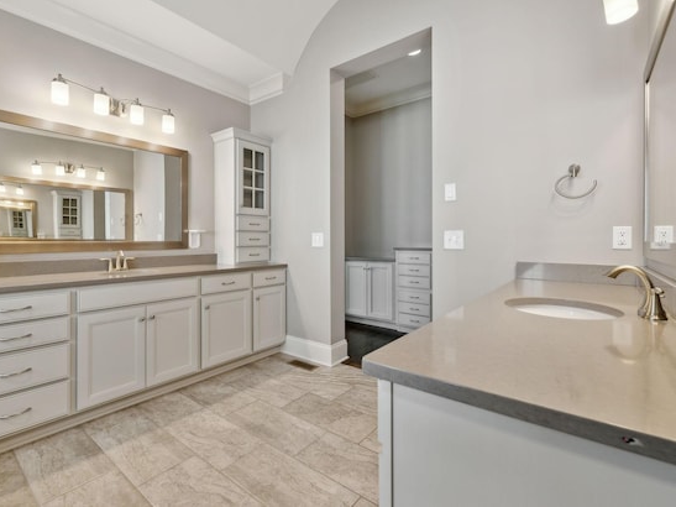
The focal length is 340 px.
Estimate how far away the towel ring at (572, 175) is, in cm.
179.5
